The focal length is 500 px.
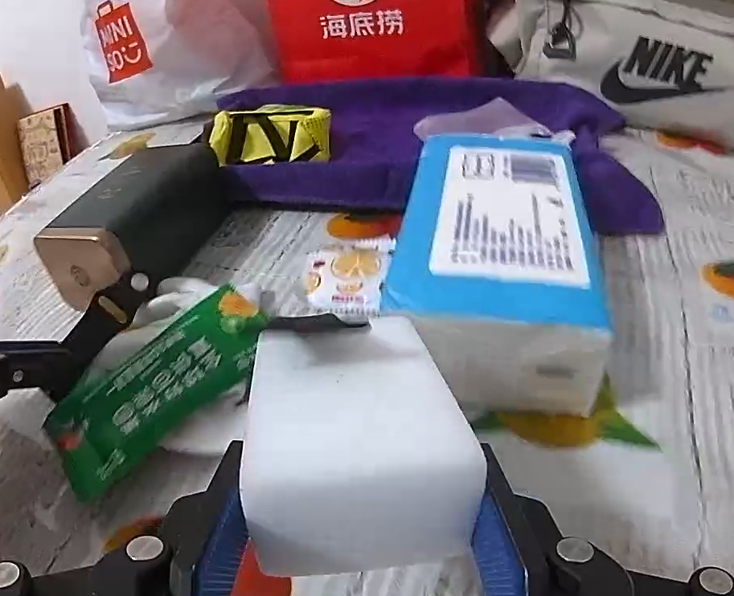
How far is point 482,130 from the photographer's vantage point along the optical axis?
38.5 centimetres

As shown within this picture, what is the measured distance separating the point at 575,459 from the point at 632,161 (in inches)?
12.16

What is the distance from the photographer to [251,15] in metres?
0.570

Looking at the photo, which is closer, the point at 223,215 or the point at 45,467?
the point at 45,467

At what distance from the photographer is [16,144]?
0.850m

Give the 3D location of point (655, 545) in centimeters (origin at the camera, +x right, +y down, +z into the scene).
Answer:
(10.9, 9.1, 14.6)

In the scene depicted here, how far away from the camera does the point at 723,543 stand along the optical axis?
138 millimetres

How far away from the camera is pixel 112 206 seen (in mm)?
272

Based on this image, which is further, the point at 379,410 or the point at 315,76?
the point at 315,76

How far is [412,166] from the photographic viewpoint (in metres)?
0.312

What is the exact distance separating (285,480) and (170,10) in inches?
21.39

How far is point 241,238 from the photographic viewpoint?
34.1cm

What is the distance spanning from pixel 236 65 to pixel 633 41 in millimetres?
439

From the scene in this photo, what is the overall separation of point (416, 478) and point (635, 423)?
148mm

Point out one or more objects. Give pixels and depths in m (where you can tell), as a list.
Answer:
- Nike pouch (656, 55): 0.375 m
- yellow-black cloth (270, 136): 0.394 m
- blue tissue pack (511, 248): 0.197 m
- white foam block (358, 449): 0.096 m
- black clip (317, 324)

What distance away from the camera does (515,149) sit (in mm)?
265

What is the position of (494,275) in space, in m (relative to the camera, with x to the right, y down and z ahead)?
(0.049, -0.009, 0.187)

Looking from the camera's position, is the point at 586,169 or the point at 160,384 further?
the point at 586,169
